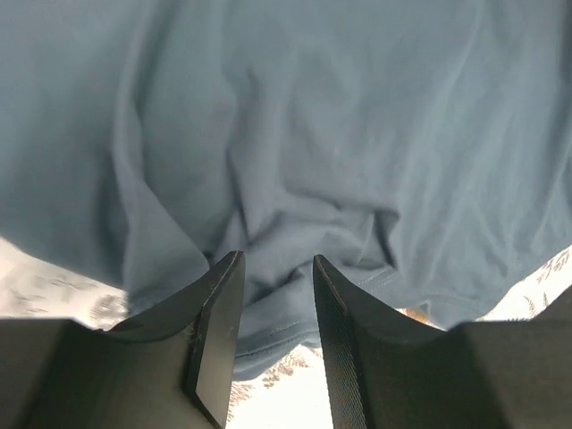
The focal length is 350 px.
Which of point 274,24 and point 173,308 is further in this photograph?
point 274,24

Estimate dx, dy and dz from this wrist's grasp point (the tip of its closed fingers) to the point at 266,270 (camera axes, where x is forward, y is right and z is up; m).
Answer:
(0.080, -0.007, -0.016)

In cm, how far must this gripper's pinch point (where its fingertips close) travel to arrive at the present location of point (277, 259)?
8.1

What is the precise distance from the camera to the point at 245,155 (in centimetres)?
20.7

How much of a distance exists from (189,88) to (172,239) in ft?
0.273

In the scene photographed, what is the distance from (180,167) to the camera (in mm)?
197

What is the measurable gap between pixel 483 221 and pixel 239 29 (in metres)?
0.240

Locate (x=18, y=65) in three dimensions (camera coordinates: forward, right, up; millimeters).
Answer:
(160, -120, 70)

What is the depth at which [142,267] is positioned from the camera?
19.3cm

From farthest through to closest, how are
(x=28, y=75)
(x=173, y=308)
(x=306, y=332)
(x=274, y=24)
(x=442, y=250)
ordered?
(x=442, y=250) → (x=306, y=332) → (x=274, y=24) → (x=28, y=75) → (x=173, y=308)

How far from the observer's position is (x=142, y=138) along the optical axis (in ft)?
0.610

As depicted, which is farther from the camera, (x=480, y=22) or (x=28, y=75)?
(x=480, y=22)

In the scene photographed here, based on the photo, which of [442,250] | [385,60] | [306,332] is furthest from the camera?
[442,250]

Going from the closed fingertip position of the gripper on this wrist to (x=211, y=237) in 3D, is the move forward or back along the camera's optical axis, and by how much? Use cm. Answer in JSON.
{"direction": "forward", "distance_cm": 6.6}

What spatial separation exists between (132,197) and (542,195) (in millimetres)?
331

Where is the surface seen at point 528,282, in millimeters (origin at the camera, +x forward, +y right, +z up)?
(331, 239, -62)

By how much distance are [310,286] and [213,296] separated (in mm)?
151

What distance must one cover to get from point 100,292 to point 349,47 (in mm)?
206

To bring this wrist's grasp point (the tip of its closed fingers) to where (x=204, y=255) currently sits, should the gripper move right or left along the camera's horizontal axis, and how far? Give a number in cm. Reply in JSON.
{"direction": "left", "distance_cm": 4.5}

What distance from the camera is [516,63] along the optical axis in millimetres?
254

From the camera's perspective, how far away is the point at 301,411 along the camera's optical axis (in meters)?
0.278

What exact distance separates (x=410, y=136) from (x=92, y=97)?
0.197 meters

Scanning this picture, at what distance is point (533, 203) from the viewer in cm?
30.2

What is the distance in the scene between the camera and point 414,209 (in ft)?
0.856

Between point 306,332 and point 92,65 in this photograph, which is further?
point 306,332

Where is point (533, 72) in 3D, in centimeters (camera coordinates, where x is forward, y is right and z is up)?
(26.3, 19.3, 11.0)

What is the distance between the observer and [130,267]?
18.9 centimetres
